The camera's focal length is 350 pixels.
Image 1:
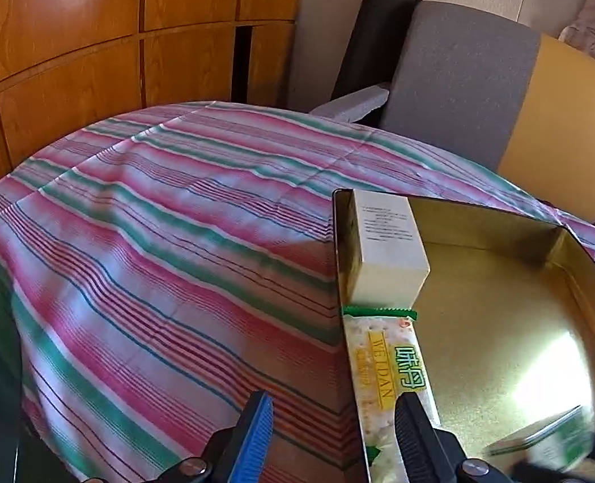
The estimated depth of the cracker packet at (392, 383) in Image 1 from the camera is 0.187 meters.
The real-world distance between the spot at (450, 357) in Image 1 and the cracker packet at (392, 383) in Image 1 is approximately 0.070 meters.
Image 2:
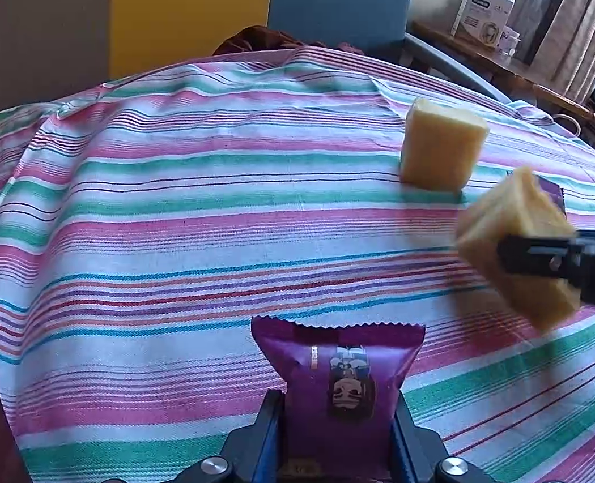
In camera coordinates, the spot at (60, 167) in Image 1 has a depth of 0.455 meters.
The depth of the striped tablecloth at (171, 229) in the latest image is 0.178 meters.
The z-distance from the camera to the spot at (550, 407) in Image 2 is 0.126 meters.
